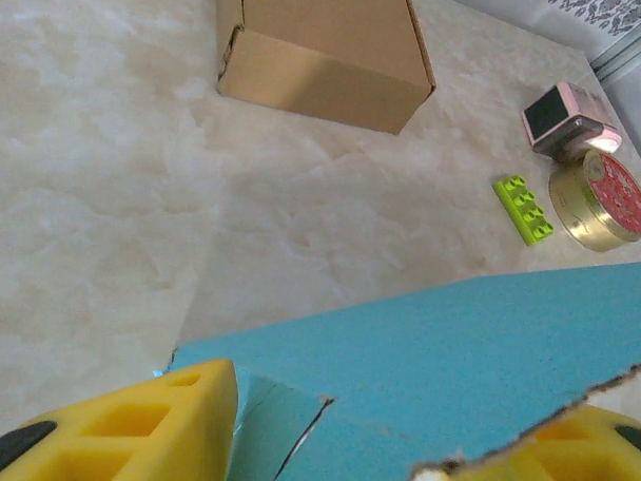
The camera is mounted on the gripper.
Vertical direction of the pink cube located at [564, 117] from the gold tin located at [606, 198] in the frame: up
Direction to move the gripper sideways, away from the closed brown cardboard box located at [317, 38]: right.
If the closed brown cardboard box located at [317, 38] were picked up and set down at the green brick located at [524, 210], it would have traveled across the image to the right.
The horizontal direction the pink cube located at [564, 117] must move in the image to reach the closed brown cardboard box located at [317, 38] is left.
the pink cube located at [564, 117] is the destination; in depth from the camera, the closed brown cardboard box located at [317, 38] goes farther
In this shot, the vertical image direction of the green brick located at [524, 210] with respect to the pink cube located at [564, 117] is down.
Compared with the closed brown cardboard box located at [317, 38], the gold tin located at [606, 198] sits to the right in the photo.
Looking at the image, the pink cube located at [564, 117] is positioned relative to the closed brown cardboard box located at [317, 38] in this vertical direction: down.
